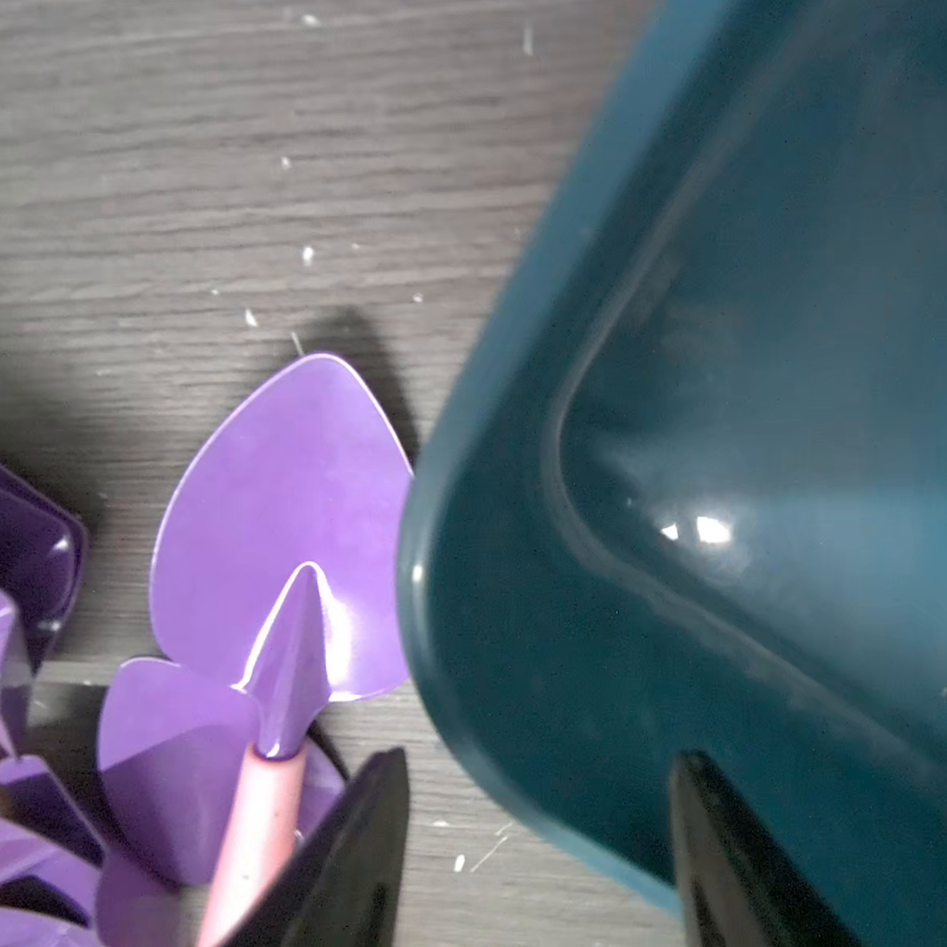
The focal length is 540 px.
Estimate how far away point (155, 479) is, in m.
0.15
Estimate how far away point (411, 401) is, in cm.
13.2
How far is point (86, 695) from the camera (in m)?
0.18
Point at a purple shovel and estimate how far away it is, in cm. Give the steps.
Pixel: (274, 550)
Edge pixels: (150, 612), (391, 688)
Size in pixels = sqrt((391 - 150)**2 + (688 - 612)**2) = 253 px
True size ~ 6.9 cm
Distance from the camera = focal length * true size / size in pixels = 540 * 6.9 / 253 = 14.7 cm
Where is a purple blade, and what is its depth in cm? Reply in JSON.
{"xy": [290, 493], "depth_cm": 14.0}
